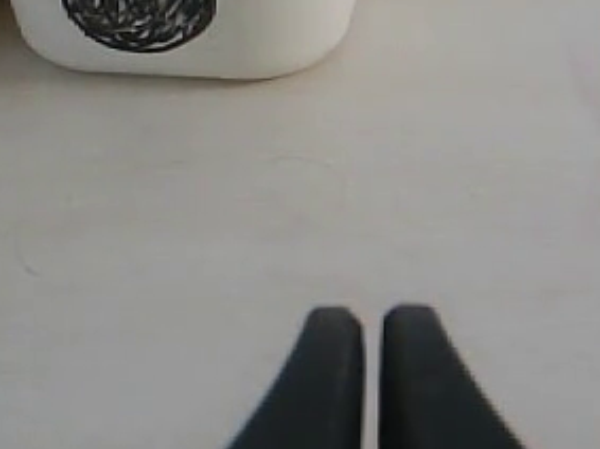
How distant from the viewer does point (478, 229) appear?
39.4 cm

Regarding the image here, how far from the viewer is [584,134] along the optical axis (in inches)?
17.05

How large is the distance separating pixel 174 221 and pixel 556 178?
0.497ft

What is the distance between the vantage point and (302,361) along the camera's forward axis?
0.103 metres

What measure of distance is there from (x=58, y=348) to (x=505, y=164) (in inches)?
7.28

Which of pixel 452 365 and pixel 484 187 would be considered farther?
pixel 484 187

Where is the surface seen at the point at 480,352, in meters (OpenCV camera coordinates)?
(0.060, 0.042, 0.350)

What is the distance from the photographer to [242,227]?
0.405 metres

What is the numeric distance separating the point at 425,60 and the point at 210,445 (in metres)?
0.225

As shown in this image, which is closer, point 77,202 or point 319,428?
point 319,428

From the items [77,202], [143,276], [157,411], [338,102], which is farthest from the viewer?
[338,102]

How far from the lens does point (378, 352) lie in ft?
0.343

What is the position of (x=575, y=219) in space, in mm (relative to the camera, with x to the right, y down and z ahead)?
(105, -2, 395)

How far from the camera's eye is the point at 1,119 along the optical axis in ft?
1.540

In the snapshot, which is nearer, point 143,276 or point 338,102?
point 143,276

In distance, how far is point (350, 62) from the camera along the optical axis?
19.12 inches

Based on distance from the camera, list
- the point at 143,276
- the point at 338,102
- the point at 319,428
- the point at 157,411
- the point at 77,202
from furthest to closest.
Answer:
the point at 338,102, the point at 77,202, the point at 143,276, the point at 157,411, the point at 319,428

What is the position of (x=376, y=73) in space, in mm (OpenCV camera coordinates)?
(35, -70, 478)

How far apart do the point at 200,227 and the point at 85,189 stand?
0.179ft

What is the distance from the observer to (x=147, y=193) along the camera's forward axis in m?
0.424

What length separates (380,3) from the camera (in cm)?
52.6

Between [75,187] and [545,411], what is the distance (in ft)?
0.679

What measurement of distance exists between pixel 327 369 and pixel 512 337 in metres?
0.263
